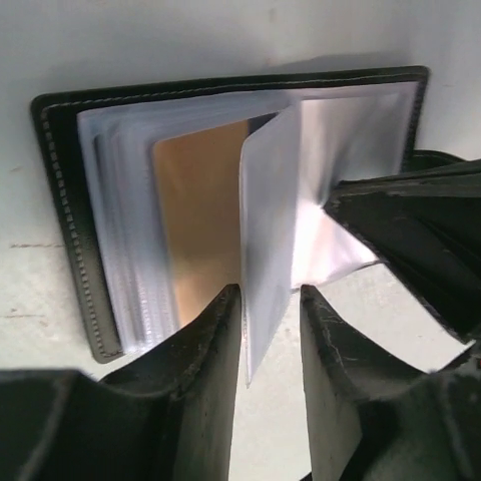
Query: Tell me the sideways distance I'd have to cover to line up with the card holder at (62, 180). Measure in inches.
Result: Left: 2.5 inches.
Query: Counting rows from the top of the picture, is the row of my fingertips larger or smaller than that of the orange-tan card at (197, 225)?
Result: Larger.
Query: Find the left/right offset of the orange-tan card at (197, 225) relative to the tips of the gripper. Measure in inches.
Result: Left: 1.0 inches.
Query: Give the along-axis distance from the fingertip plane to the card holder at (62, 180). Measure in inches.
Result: 0.7 inches.
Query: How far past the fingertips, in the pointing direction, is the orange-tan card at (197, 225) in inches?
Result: 0.7 inches.
